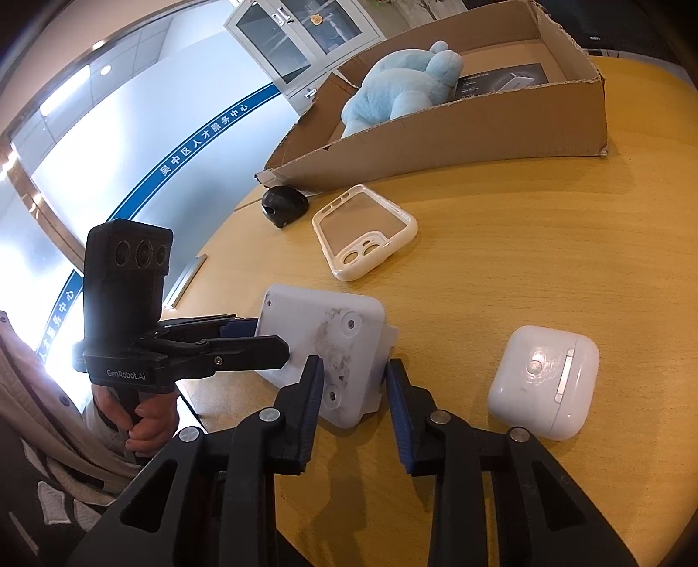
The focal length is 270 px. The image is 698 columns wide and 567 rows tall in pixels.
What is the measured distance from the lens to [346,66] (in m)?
0.422

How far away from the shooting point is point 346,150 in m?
0.252

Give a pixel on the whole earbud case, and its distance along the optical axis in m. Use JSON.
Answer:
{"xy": [545, 382], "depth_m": 0.072}

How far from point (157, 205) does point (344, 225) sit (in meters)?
1.322

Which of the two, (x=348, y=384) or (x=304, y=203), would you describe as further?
(x=304, y=203)

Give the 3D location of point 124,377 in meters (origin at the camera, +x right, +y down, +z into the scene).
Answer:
(-0.114, 0.042, 0.096)

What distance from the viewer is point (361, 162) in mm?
267

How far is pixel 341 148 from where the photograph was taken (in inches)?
9.85

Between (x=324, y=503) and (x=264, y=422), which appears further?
(x=324, y=503)

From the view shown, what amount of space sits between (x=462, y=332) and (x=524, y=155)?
0.175m

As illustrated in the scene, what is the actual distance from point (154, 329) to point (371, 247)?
0.189m

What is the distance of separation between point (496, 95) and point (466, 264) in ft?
0.420

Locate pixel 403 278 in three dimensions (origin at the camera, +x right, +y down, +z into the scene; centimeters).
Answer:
(3.6, -1.0, 17.8)

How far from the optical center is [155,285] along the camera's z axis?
0.573 feet

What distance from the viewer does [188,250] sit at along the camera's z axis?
4.211 ft

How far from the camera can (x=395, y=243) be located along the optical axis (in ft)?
0.622

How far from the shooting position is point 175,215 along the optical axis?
1160 millimetres

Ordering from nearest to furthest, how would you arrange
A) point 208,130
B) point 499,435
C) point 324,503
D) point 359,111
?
1. point 499,435
2. point 324,503
3. point 359,111
4. point 208,130
